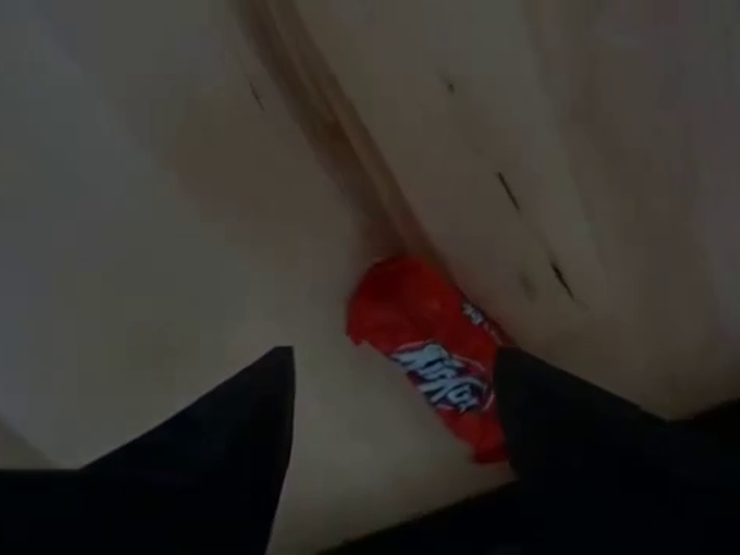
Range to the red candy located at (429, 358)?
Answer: About 13.7cm.
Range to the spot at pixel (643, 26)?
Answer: About 11.2cm.
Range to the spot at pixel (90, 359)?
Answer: About 14.6cm.
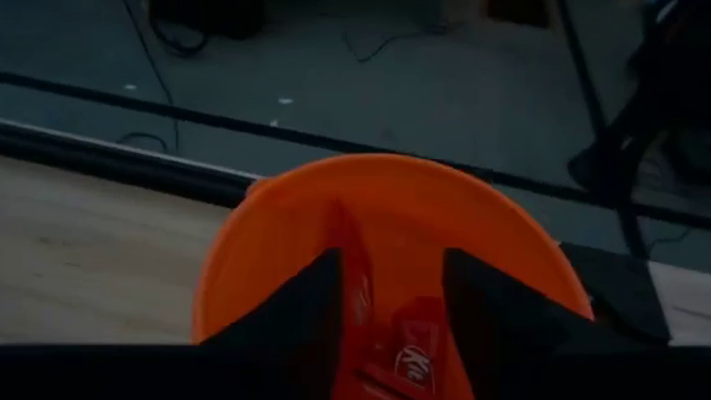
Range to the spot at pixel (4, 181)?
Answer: About 31.8cm.
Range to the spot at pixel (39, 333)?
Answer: About 24.1cm.
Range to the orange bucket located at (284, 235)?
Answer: About 19.3cm.
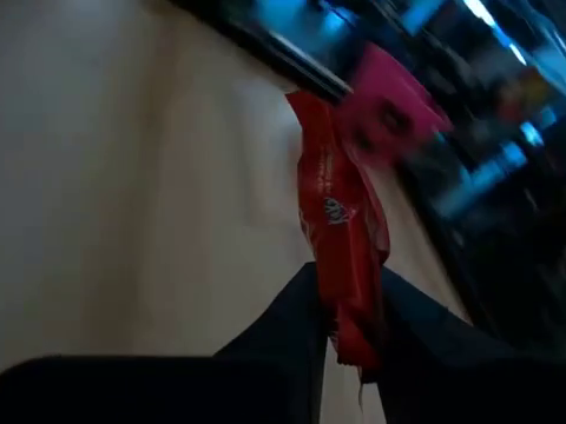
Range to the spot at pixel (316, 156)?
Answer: About 9.9cm.
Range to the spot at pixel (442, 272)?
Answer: About 49.2cm.
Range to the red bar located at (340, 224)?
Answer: About 8.8cm.
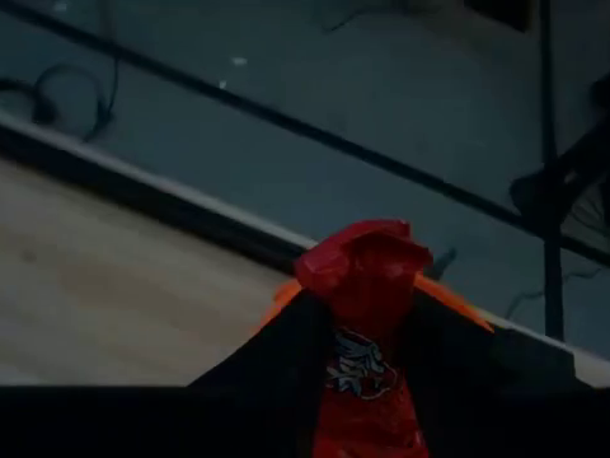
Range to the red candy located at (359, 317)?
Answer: About 9.1cm.
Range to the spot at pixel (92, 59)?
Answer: About 155.3cm.
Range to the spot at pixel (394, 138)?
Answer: About 168.1cm.
